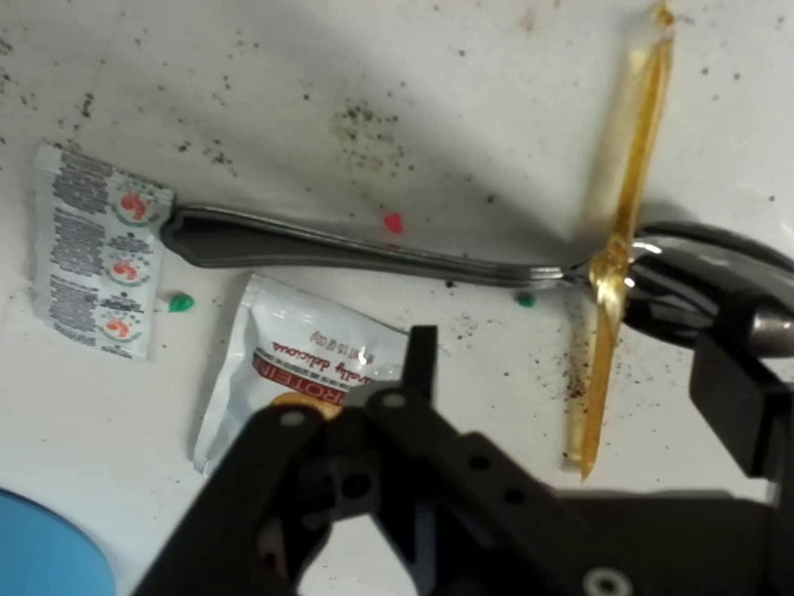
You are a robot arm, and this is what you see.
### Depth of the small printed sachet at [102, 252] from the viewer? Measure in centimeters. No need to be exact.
The small printed sachet at [102, 252] sits about 19 cm away.

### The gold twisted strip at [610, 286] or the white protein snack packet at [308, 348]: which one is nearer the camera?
The gold twisted strip is the nearer one.

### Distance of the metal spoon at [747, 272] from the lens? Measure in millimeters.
Its depth is about 157 mm.

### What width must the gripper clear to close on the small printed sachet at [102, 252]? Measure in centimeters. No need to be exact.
Close to 4 cm.

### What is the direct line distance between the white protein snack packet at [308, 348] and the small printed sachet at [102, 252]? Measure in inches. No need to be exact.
3 in

